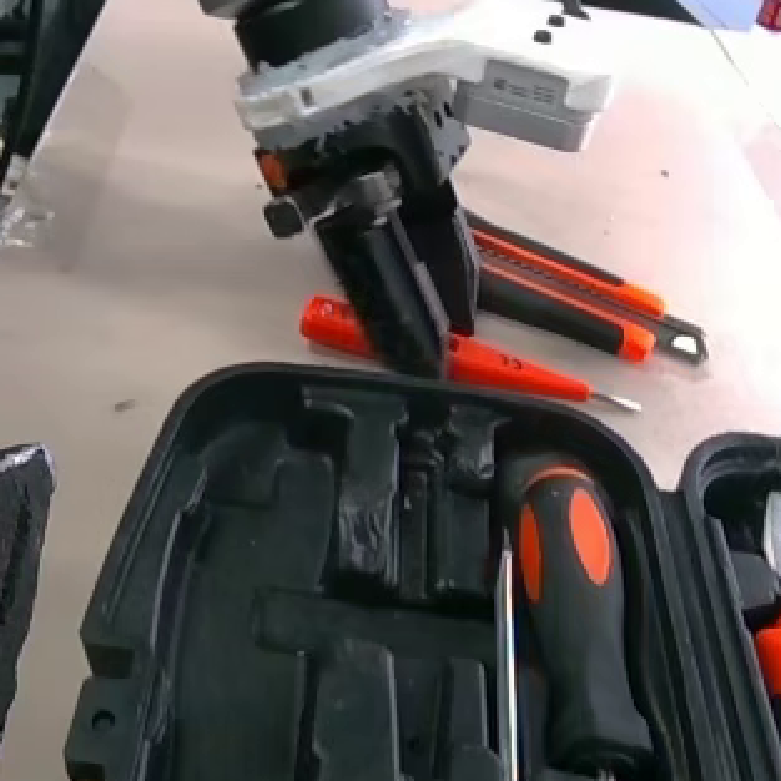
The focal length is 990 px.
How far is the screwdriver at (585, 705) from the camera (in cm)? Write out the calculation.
Real size ≈ 2.0 cm
Edge pixels: (549, 713), (632, 696)
Size in the image = √((632 − 549)² + (713 − 696)²) = 85 px
Depth = focal length × real size / size in the image = 990 × 2.0 / 85 = 23.3 cm
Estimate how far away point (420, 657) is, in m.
0.24
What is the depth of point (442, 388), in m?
0.29
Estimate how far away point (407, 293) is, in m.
0.31
